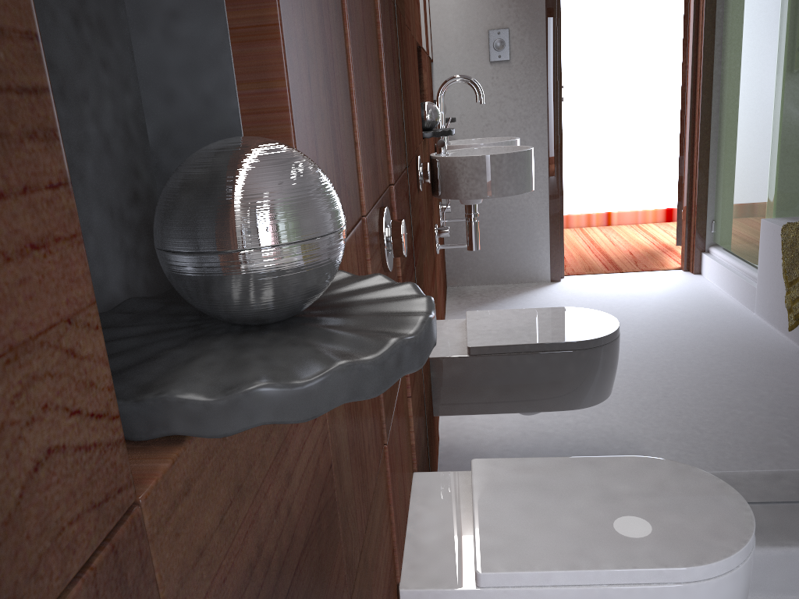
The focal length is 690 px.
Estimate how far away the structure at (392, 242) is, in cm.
103.0
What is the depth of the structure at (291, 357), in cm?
40.1
